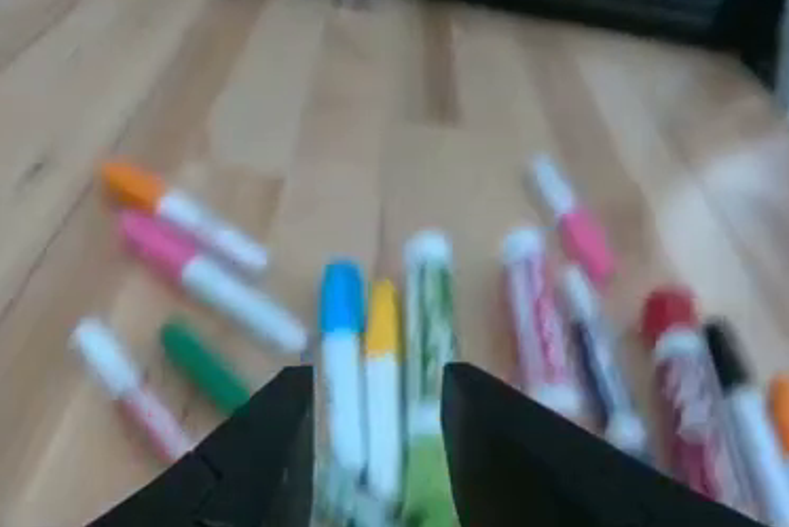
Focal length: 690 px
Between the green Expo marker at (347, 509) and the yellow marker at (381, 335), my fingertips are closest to the green Expo marker.
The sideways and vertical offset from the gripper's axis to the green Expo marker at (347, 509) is 0.1 inches to the left and 2.4 inches down.
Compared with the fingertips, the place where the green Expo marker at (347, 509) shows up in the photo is lower.
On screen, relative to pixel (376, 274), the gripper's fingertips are lower.
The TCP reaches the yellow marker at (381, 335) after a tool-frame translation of 0.4 inches to the right, 1.5 inches down and 4.2 inches forward.
